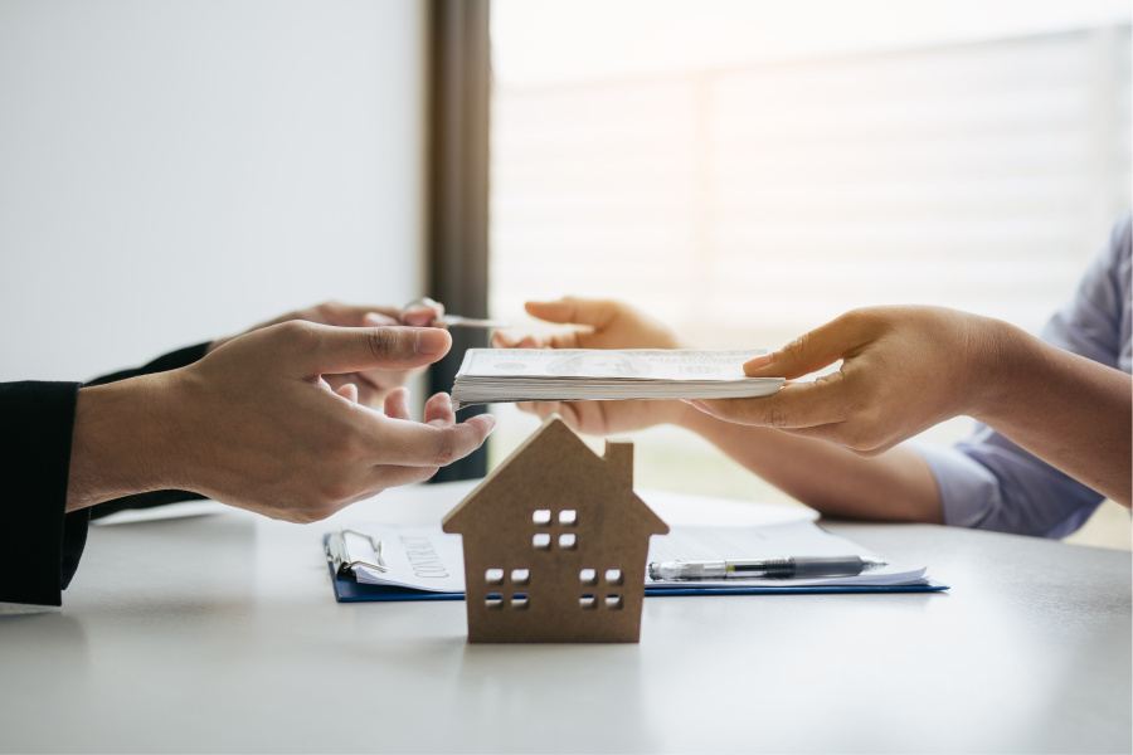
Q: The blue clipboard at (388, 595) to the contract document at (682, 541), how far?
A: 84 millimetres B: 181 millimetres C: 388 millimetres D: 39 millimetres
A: B
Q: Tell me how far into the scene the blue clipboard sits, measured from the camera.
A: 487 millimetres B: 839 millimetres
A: A
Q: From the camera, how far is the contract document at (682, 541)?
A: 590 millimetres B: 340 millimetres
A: A
